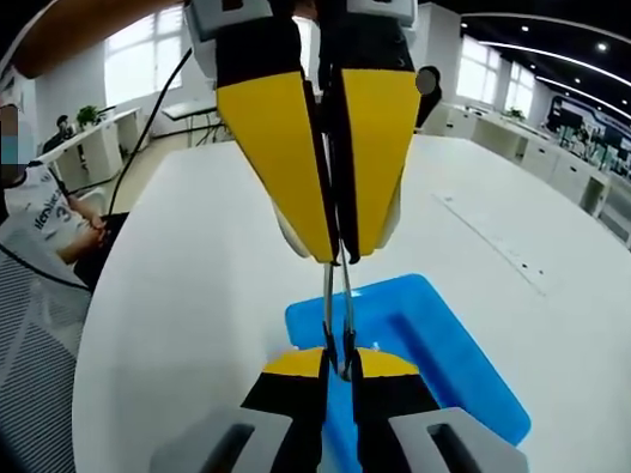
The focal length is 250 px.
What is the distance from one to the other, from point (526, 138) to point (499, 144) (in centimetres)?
59.7

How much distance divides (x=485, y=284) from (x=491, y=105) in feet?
19.68

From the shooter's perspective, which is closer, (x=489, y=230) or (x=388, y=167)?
(x=388, y=167)

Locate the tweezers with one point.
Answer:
(329, 291)

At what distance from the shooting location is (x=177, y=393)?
15.9cm

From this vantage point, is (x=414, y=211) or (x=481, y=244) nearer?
(x=481, y=244)

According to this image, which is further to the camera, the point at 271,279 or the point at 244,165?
the point at 244,165

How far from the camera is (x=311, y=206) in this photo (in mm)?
58

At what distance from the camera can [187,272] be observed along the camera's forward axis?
0.903 feet

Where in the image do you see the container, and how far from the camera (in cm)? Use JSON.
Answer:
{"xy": [437, 356], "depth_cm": 17.9}

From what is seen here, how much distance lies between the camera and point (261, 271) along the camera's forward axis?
0.28 metres

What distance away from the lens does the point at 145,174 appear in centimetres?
250.2

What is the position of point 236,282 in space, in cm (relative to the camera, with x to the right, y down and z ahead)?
(-8.8, 5.0, 26.7)

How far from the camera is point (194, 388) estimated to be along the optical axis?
166 mm

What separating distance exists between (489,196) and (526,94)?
21.391ft

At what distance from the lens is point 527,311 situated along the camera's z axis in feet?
0.71

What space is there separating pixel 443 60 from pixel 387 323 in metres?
4.98

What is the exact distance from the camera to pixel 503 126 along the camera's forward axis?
2.02m

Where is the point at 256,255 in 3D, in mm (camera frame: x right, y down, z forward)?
(-72, 23, 303)
